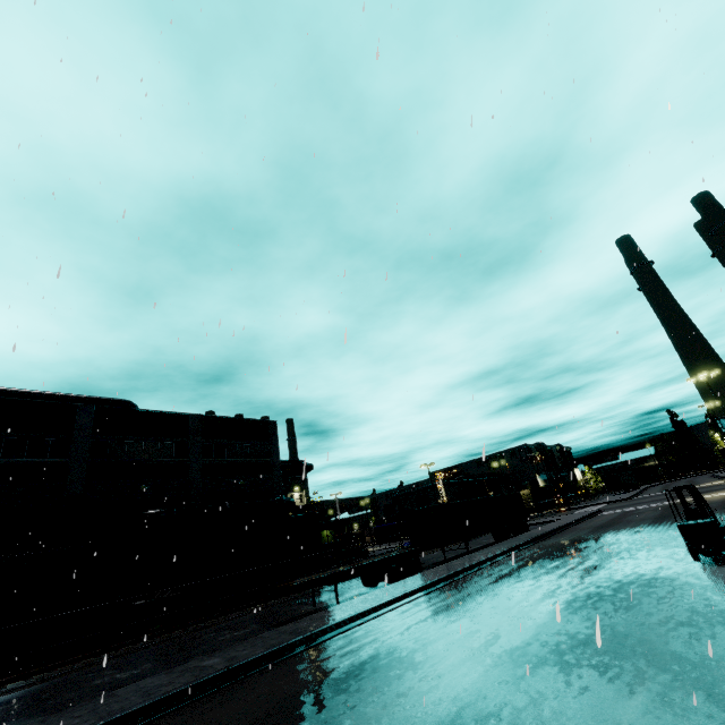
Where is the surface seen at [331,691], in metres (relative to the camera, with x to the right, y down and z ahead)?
(-0.67, 7.06, 7.78)

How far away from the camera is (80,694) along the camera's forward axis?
12305 mm

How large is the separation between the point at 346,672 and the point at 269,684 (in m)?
2.00

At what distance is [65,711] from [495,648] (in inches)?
430

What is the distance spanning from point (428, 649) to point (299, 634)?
17.2ft

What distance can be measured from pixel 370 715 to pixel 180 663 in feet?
37.6

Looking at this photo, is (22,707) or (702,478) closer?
(22,707)

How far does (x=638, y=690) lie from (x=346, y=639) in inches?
336

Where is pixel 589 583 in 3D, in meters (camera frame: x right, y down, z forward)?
(7.51, 7.33, 11.99)

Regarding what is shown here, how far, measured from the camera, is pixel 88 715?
8609mm

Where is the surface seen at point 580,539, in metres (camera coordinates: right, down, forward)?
(13.57, 11.03, 22.56)

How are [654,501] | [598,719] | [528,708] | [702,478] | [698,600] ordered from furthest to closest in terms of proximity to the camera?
1. [702,478]
2. [654,501]
3. [698,600]
4. [528,708]
5. [598,719]

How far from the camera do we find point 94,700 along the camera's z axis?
9.66 metres

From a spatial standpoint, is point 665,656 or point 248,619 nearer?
point 665,656

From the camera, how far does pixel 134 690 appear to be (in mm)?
9828

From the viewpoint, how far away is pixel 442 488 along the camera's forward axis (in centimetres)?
5397

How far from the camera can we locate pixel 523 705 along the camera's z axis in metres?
5.73

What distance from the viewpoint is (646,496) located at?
51.2 m

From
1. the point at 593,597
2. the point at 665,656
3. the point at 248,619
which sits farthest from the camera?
the point at 248,619

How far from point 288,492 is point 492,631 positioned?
4881cm

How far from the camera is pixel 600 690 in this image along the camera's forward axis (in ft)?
18.7

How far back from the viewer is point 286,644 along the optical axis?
36.9 ft
